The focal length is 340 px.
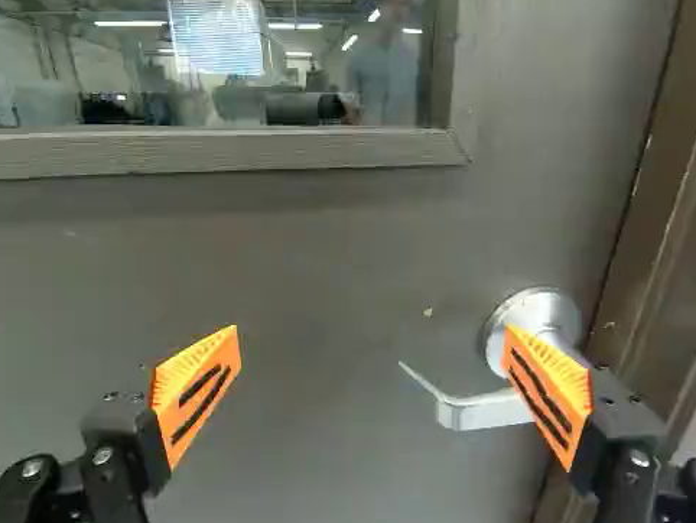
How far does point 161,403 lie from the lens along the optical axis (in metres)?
0.126

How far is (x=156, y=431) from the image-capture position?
0.401 feet

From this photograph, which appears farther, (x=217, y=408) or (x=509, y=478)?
(x=509, y=478)

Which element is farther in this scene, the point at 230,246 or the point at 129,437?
the point at 230,246

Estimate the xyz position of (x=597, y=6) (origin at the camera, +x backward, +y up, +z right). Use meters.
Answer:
(-0.187, 0.148, 0.144)

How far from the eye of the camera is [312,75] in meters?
0.193

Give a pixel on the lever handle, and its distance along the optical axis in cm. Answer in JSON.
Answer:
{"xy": [475, 409], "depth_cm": 20.6}

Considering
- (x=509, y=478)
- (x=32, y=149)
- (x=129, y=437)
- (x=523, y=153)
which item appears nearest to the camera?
(x=129, y=437)

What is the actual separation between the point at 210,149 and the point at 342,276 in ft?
0.351

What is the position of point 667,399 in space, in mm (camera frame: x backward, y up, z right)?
(-229, -97, 225)

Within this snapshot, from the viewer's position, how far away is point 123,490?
9.9 cm

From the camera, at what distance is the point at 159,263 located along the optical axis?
20.7 centimetres

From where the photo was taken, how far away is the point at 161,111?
7.40 inches

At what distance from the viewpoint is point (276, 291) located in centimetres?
22.5

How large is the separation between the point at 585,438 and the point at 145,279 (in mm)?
226

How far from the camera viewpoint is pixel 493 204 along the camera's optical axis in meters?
0.225

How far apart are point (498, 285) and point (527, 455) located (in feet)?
0.682

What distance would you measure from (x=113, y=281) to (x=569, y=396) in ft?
0.772
